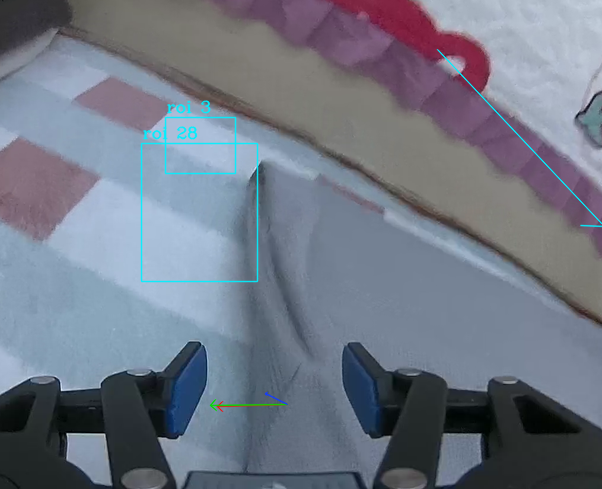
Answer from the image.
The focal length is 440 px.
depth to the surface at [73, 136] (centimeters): 26.6
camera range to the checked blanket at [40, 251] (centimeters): 19.4
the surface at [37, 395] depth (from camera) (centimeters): 7.9
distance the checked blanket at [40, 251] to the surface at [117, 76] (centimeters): 21.9
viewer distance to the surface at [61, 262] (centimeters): 19.7
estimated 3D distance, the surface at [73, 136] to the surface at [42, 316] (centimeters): 14.8
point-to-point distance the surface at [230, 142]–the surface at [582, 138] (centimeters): 34.1
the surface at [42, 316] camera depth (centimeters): 17.2
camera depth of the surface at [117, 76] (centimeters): 34.8
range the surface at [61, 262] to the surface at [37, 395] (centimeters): 13.5
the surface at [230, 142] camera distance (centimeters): 35.2
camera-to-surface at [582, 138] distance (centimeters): 36.9
